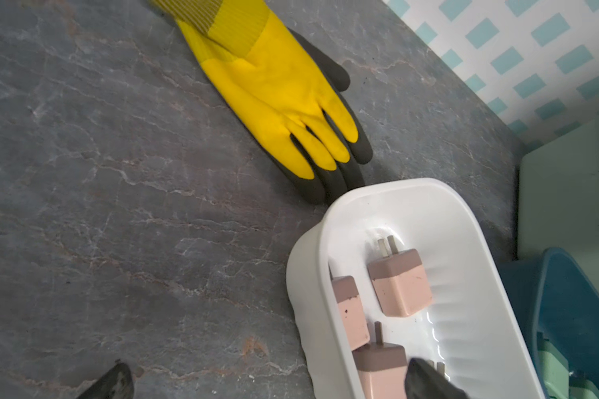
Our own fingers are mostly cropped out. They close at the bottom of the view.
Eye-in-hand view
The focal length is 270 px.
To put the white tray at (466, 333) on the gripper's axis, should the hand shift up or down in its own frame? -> down
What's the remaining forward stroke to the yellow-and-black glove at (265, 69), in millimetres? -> 192
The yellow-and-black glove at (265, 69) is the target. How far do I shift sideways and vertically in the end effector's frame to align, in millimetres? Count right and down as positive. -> 1, -102
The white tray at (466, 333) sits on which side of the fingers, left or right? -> right
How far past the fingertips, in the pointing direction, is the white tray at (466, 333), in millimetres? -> 110
